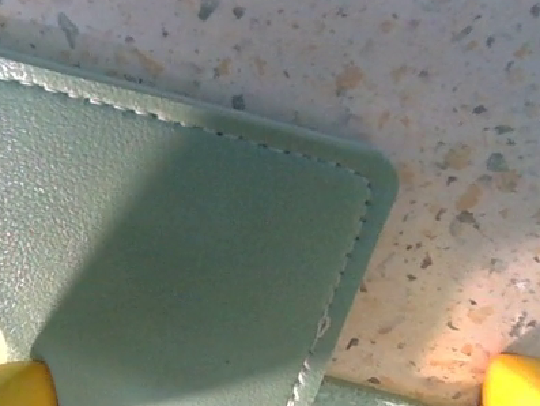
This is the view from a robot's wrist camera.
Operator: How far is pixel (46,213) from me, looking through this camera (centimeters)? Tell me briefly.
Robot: In camera coordinates, pixel (46,213) has a depth of 7.8 cm.
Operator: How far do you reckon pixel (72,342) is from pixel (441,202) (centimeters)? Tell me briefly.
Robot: Going straight from pixel (72,342) to pixel (441,202) covers 6.3 cm.
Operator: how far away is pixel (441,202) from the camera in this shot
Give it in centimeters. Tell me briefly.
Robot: Pixel (441,202) is at a depth of 8.2 cm.
